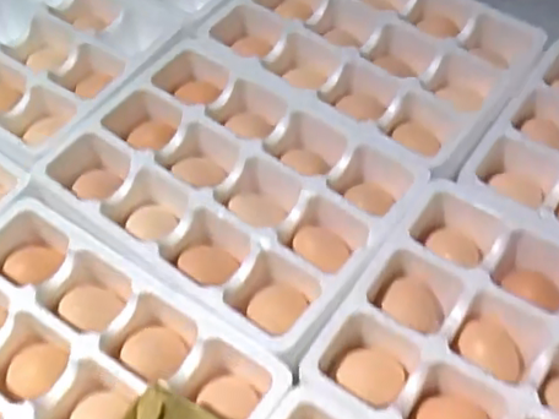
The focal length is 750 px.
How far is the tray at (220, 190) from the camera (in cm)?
57.6
